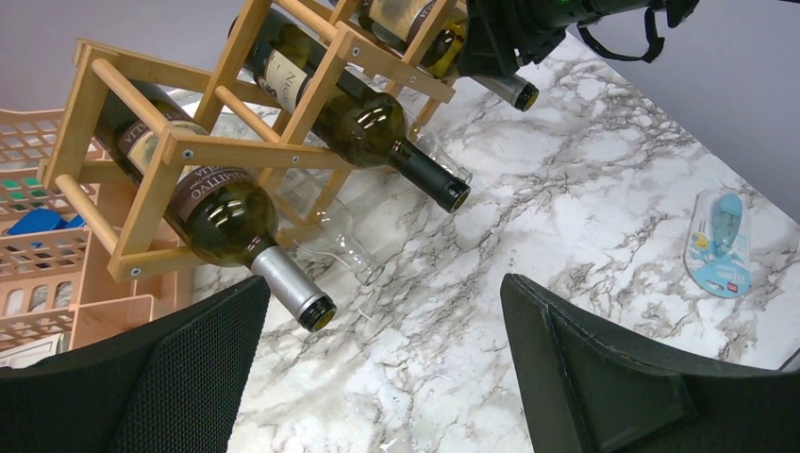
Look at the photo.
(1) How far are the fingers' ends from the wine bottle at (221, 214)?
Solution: It measures 20.4 cm.
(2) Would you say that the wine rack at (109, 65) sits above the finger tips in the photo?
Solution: Yes.
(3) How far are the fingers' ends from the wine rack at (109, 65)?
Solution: It measures 29.0 cm.
